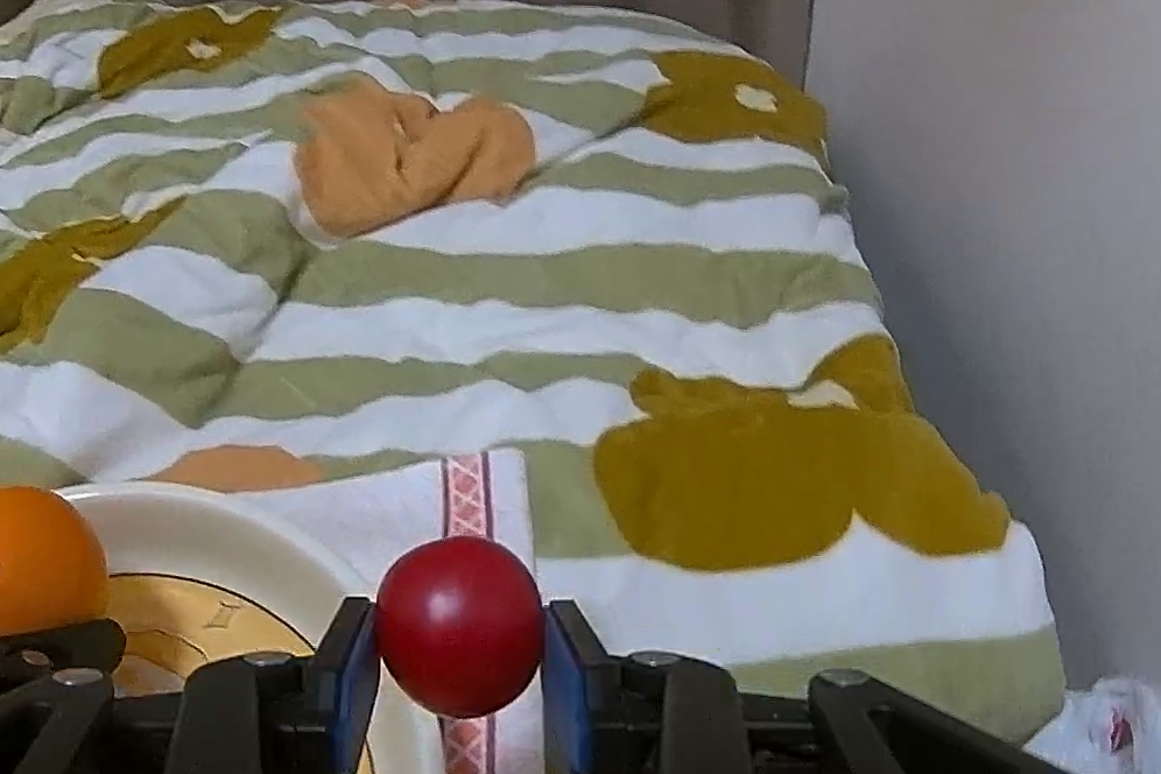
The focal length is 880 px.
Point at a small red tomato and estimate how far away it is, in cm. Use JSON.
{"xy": [457, 610], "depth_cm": 13.3}
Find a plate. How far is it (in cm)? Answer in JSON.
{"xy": [211, 578], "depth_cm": 26.8}
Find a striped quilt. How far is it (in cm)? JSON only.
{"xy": [114, 236], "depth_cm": 70.8}
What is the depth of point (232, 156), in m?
0.767
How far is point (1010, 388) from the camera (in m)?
0.674
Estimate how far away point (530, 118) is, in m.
0.784
